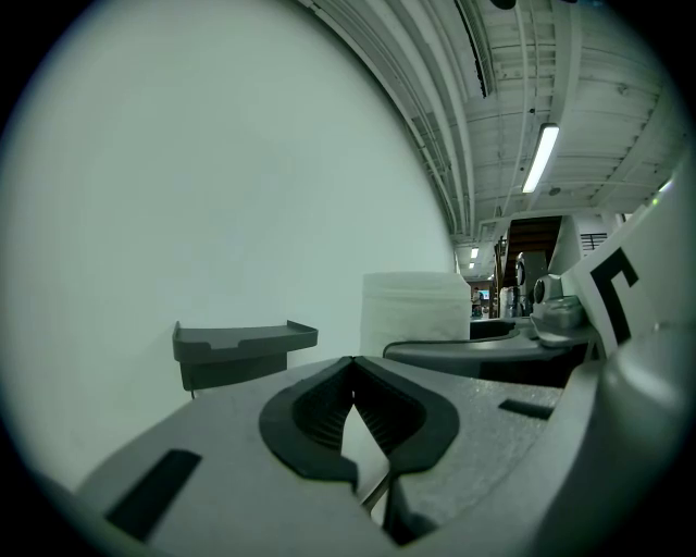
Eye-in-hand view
nearer item, point (372, 133) vs the holder located at (241, 351) = holder located at (241, 351)
farthest of point (339, 219) and the roll located at (413, 308) = point (339, 219)
straight-line distance the holder located at (241, 351) to the roll located at (413, 308) (m) = 0.160
point (359, 213) → point (339, 219) length (m) = 0.102
farther target (point (260, 143), point (351, 316)) = point (351, 316)
point (260, 160) depth (from camera) (m) = 0.241
point (358, 176) distance from viewpoint (m) = 0.492
